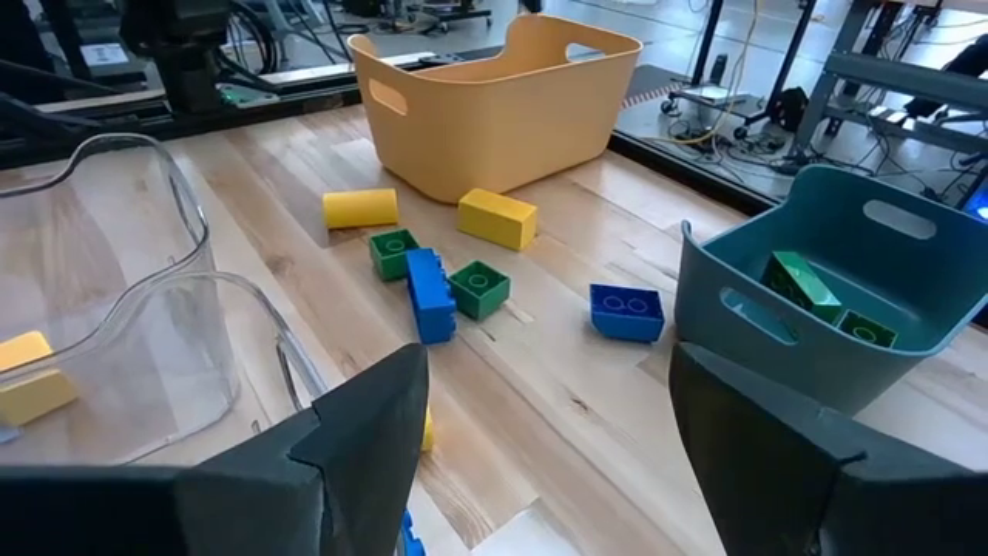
**If the blue block seen at (625,308) were pushed sideways until it fit snugly against the yellow cylinder seen at (351,207), which way would it travel in the photo, right or left?**
left

**Viewing this image upside down (turned, not mirrored), which side of the yellow cylinder seen at (351,207) is the blue block seen at (625,308) on, left or right?**
left

